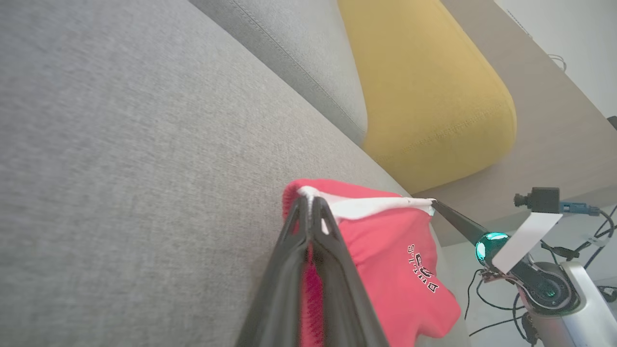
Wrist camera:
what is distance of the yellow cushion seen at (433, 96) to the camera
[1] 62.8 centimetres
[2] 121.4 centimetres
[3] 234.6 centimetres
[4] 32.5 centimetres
[1] 62.8 centimetres
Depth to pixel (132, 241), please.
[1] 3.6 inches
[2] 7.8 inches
[1] 3.6 inches
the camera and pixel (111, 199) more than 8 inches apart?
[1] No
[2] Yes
[1] No
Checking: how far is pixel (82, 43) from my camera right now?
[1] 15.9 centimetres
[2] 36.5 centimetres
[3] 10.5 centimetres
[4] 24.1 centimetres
[3] 10.5 centimetres
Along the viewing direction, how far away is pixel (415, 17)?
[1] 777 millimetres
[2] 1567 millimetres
[1] 777 millimetres
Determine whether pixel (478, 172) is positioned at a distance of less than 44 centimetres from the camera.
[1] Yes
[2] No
[2] No
